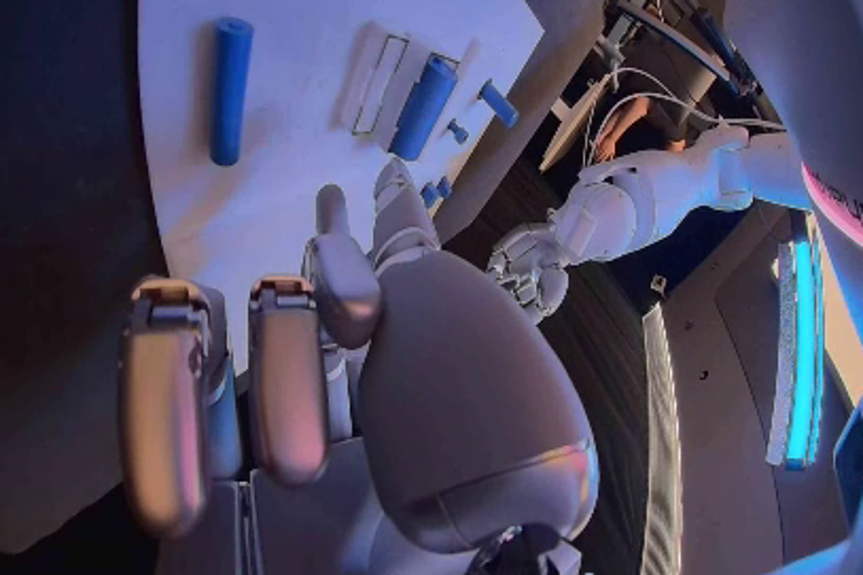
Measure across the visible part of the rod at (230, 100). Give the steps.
Physical span ≈ 5.0 cm
Opposite edges: (227, 164), (234, 18)
Apparent span = √((234 − 227)² + (164 − 18)²) = 146 px
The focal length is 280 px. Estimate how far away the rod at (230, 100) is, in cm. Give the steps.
Distance from the camera = focal length × physical span ÷ apparent span = 280 × 5.0 ÷ 146 = 9.6 cm
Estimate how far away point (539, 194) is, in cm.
212.2
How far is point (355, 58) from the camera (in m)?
0.145
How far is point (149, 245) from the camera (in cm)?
11.8
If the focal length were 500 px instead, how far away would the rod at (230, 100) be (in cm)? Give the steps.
Distance from the camera = focal length × physical span ÷ apparent span = 500 × 5.0 ÷ 146 = 17.1 cm
